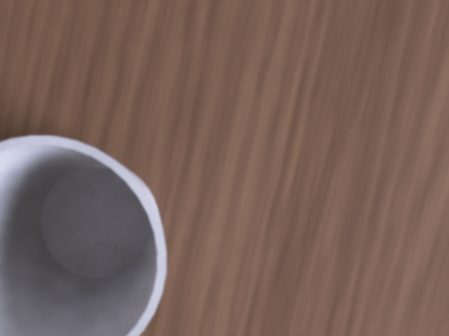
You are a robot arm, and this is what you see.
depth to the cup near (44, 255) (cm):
27.2
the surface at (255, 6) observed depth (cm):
27.4
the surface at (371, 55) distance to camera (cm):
27.4
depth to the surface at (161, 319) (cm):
28.3
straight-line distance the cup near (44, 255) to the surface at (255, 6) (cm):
14.8
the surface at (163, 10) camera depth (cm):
27.4
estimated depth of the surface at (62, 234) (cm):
27.7
